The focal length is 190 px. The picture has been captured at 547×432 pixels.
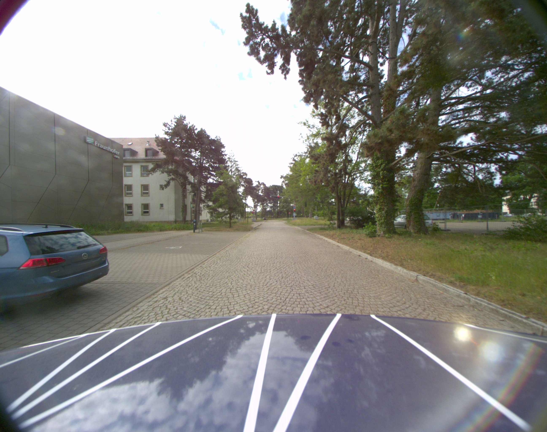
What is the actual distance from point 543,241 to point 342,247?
27.5 feet

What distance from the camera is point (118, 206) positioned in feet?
71.6

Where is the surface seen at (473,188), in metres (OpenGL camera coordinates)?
(14.09, 2.14, -13.62)

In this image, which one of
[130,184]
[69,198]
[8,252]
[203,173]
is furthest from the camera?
[130,184]

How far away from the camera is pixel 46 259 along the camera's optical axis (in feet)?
10.7

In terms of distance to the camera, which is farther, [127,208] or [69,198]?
[127,208]

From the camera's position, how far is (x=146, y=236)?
1599cm

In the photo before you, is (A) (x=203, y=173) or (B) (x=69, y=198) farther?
(A) (x=203, y=173)

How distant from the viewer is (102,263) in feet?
14.0

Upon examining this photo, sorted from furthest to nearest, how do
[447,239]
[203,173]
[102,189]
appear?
[203,173] > [102,189] > [447,239]

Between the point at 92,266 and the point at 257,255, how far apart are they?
210 inches

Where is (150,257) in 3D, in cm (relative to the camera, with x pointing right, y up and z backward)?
(-538, -170, -834)

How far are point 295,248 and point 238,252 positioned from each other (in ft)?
9.28

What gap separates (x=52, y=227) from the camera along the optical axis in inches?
541

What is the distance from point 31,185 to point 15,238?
56.3 ft

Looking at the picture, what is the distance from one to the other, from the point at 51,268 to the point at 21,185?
17622 mm

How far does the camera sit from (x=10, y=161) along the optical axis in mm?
12872

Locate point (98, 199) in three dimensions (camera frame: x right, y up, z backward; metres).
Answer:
(-17.71, 1.88, -19.33)

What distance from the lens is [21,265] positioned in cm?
298

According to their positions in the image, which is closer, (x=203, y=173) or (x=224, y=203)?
(x=224, y=203)

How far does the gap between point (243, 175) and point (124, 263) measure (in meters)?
65.8

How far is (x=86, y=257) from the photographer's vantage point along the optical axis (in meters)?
3.86

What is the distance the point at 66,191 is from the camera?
645 inches
